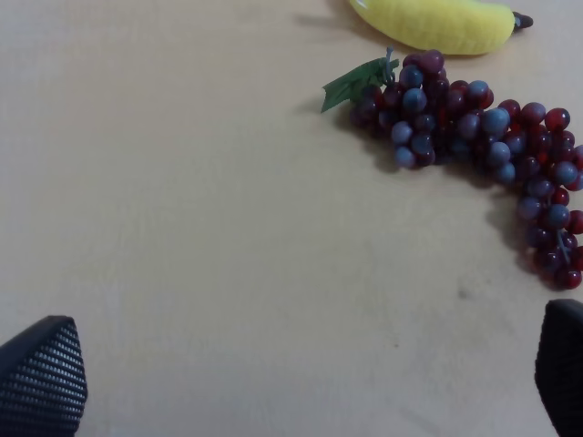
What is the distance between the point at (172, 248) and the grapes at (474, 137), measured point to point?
24.3 centimetres.
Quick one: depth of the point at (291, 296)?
39.4 centimetres.
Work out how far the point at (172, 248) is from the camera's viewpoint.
41.2 centimetres.
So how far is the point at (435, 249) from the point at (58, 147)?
31.3 centimetres.
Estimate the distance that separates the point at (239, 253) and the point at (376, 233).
10.6 centimetres.
